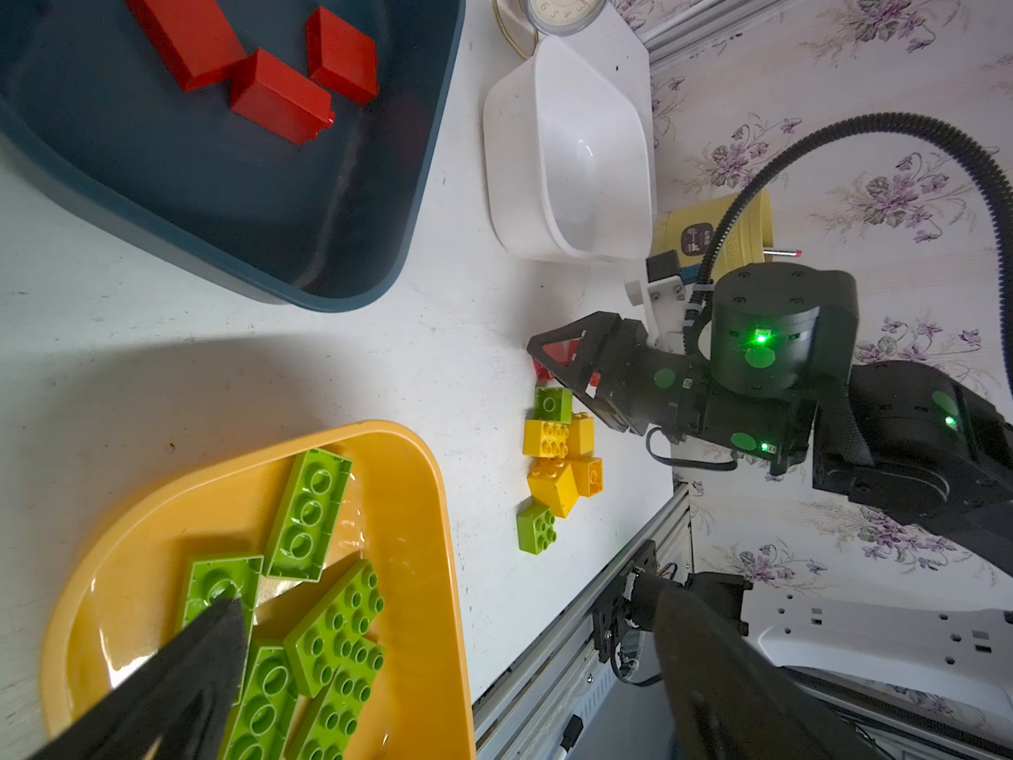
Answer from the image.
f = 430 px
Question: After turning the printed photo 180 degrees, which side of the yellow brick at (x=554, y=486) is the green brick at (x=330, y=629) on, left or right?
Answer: right

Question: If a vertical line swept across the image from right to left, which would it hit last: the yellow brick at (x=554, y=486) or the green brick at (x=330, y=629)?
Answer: the green brick

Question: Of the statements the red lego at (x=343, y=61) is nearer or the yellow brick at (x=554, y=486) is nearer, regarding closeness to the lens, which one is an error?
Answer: the yellow brick is nearer

